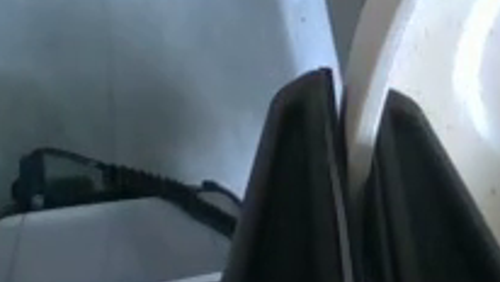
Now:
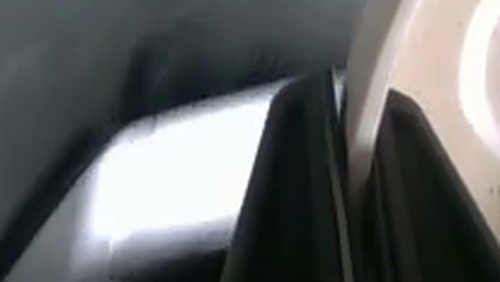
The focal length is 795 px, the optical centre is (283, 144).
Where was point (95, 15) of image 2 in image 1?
[3, 128]
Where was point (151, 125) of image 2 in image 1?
[31, 214]
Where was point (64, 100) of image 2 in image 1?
out of view
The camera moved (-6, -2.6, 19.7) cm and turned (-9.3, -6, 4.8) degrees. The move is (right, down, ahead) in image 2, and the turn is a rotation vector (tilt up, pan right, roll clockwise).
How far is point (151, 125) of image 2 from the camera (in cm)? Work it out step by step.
Match in image 1: (31, 214)
Lens distortion: small
With the camera's turn undone = (31, 214) rotated by (9.3, 6, -4.8) degrees = (122, 101)
Shift in x = 122 - 151 = -29 px
Pixels from centre = 122 - 283 = -161 px
Depth = (focal length * move right - pixels from centre * move ahead) / shift = (795 * (-6) - (-161) * 19.7) / (-29) = (-4770 - (-3171.7)) / (-29) = -1598.3 / (-29) = 55.1 cm
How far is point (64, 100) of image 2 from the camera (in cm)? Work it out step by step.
Match in image 1: out of view, so can't triangulate
Estimated depth ≈ 74.5 cm
